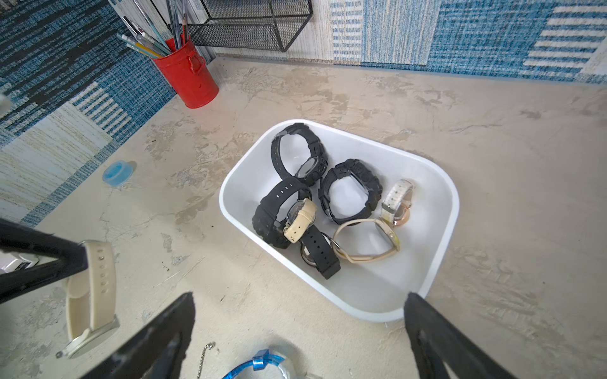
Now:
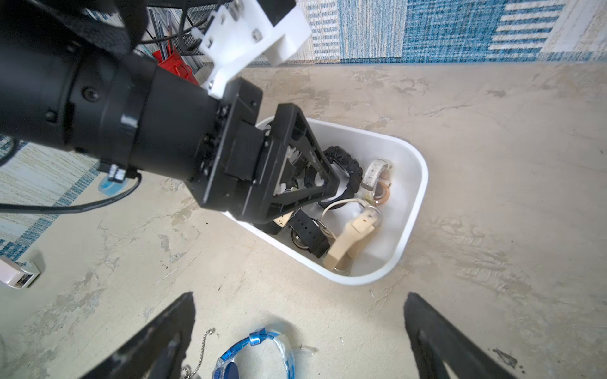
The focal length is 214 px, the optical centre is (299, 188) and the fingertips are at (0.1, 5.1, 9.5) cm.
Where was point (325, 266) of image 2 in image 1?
[334, 291]
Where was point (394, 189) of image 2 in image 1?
[415, 211]
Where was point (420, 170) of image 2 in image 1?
[450, 196]
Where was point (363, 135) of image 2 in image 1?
[387, 151]
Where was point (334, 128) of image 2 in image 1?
[354, 140]
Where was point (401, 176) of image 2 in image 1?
[425, 198]
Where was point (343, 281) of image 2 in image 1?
[353, 312]
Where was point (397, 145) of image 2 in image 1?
[424, 165]
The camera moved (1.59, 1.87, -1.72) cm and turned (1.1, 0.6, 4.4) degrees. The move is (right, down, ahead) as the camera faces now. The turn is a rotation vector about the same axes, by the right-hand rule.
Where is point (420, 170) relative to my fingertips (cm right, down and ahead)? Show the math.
In image 1: (450, 196)
Lens distortion: small
With the camera's turn undone = (450, 196) rotated by (-1.1, -0.6, -4.4) degrees = (447, 189)
Parallax in x = 447 - 420 = 27 px
Pixels from centre = 447 - 299 = 148 px
Depth = (focal length × move right - pixels from centre × move ahead) / parallax = (214 × 1.59 - 148 × (-1.72)) / 27 = (340.26 - (-254.56)) / 27 = 594.82 / 27 = 22.0 cm
Right of the camera ≈ 12.5 cm
Down from the camera ≈ -1.7 cm
From the fingertips = (right, down, depth) - fingertips = (12.5, -1.7, 22.0) - (0.1, 5.1, 9.5) = (12.4, -6.8, 12.5) cm
Would the fingertips close on that exact spot? no
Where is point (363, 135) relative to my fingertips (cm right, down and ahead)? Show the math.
In image 1: (387, 151)
Lens distortion: small
With the camera's turn undone = (387, 151) rotated by (-1.1, -0.6, -4.4) degrees = (381, 149)
Parallax in x = 381 - 363 = 18 px
Pixels from centre = 381 - 299 = 82 px
Depth = (focal length × move right - pixels from centre × move ahead) / parallax = (214 × 1.59 - 82 × (-1.72)) / 18 = (340.26 - (-141.04)) / 18 = 481.3 / 18 = 26.7 cm
Right of the camera ≈ 8.0 cm
Down from the camera ≈ -6.2 cm
From the fingertips = (right, down, depth) - fingertips = (8.0, -6.2, 26.7) - (0.1, 5.1, 9.5) = (7.9, -11.3, 17.2) cm
Would the fingertips close on that exact spot? no
